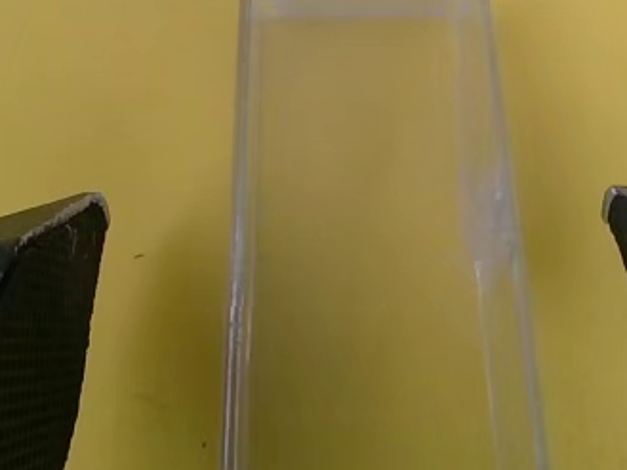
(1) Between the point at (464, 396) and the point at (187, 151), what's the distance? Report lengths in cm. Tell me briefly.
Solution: 5.5 centimetres or so.
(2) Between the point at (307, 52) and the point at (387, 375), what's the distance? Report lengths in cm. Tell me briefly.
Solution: 5.6 centimetres or so.
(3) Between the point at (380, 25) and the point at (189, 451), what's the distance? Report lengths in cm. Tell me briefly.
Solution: 7.6 centimetres or so.
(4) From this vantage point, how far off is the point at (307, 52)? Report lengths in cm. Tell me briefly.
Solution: About 12.7 centimetres from the camera.
